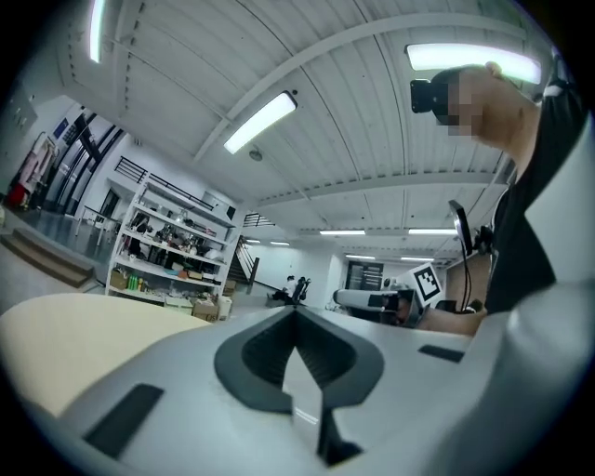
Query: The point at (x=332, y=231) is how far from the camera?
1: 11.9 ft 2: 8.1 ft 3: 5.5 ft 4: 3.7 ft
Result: 1
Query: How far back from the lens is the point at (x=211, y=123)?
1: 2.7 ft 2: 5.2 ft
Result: 2
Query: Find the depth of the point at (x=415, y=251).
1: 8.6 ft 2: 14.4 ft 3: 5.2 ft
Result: 2
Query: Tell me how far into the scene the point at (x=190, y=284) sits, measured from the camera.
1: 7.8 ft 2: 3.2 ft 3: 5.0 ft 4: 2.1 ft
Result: 1
